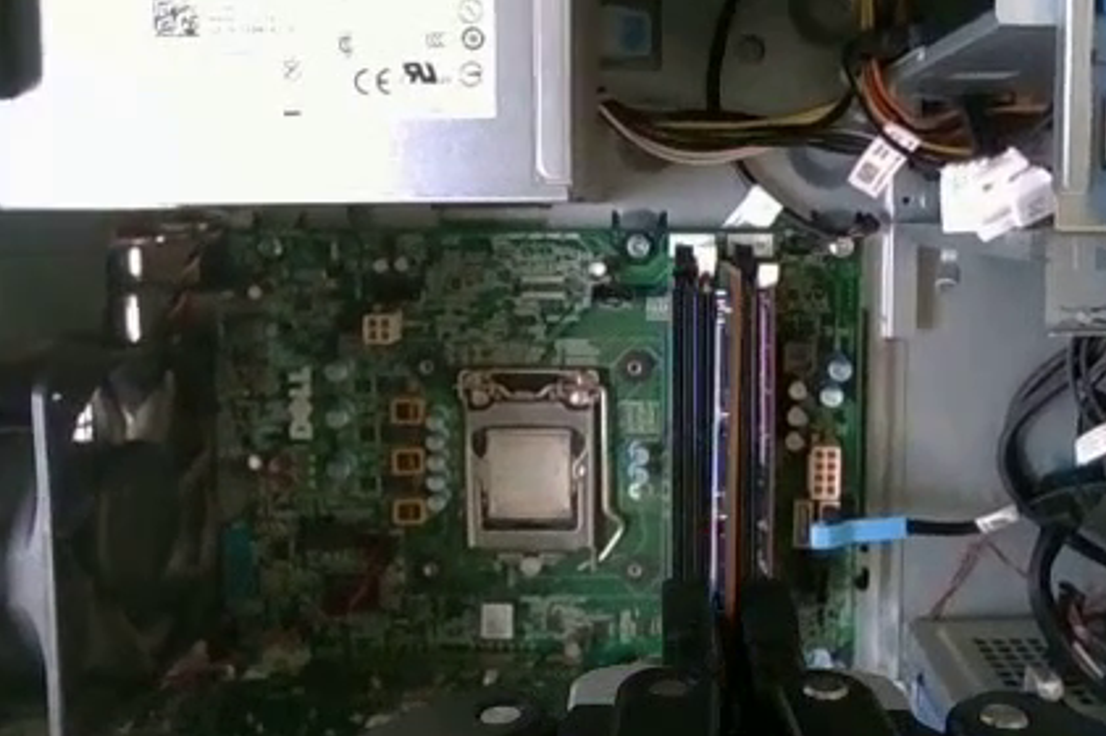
Query: In this image, is the square processor socket near (531, 419) narrower than 2.6 inches?
Result: yes
Query: The green motherboard near (445, 392) from the square processor socket near (531, 419), distance in inches? Number only.
Result: 1.3
